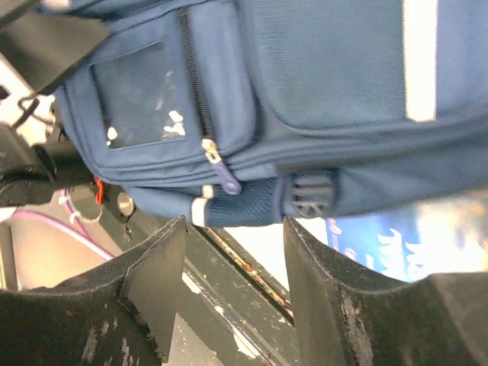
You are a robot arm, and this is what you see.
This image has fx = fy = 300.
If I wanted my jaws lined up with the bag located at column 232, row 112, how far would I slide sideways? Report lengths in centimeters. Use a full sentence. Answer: The left/right gap between the gripper fingers and the bag measures 0.4 cm to the left.
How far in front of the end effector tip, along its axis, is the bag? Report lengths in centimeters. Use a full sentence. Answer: The remaining forward travel before the fingers are even with the bag is 10.1 cm.
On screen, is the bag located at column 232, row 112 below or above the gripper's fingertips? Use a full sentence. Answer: In the frame, the bag located at column 232, row 112 is above the gripper's fingertips.
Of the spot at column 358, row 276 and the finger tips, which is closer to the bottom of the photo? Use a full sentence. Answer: The spot at column 358, row 276 is closer to the bottom edge than the finger tips.
